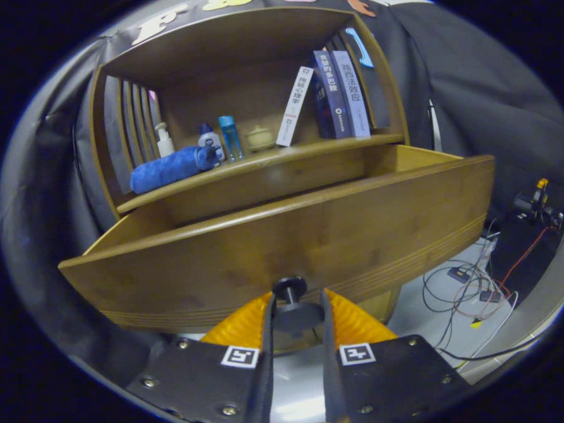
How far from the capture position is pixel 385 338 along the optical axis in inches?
2.72

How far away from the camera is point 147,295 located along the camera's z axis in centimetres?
13.7

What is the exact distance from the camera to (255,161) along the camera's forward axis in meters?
0.295

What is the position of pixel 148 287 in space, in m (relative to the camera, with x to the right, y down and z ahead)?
(-0.115, 0.071, 0.133)

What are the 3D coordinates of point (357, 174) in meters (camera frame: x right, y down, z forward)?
(0.173, -0.099, 0.441)

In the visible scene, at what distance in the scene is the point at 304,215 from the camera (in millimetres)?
125

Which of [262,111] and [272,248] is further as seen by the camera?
[262,111]

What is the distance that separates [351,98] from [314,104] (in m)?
0.184

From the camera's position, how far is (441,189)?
5.23 inches

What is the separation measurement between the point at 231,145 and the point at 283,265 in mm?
463

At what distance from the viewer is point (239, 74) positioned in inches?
19.33

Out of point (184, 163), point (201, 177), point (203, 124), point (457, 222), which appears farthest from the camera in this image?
point (203, 124)

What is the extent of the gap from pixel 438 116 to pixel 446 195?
1.057 metres

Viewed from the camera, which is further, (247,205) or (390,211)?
(247,205)

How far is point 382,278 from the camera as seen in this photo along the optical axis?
6.36 inches

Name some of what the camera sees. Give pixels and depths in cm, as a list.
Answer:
- cabinet [245,92]: 52.1 cm
- countertop [270,163]: 29.3 cm
- white pump bottle [164,140]: 45.2 cm
- rolled blue towel [171,168]: 31.6 cm
- small dark round knob [290,288]: 13.9 cm
- little squat lidded pot [260,137]: 48.6 cm

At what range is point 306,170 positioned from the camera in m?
0.422

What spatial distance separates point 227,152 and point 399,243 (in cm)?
52.9
